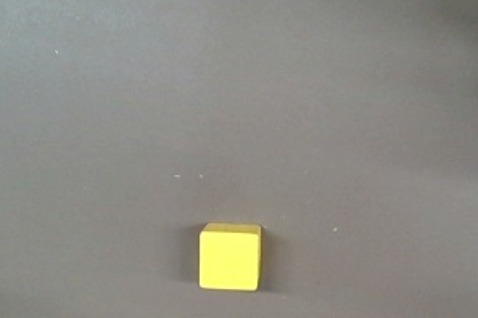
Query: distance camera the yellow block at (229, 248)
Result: 52.0 centimeters.
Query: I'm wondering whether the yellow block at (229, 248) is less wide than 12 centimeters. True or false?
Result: True
